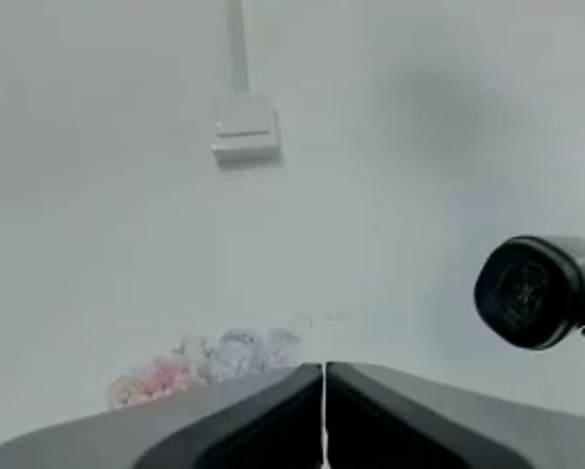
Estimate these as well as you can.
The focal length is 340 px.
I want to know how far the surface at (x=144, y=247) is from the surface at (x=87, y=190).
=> 11.9 cm
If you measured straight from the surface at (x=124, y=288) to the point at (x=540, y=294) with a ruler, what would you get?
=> 44.1 cm
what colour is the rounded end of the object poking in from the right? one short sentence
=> The rounded end is black.
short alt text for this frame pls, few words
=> Gripper facing wall with switch and flowers
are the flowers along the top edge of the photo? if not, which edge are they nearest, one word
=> Bottom
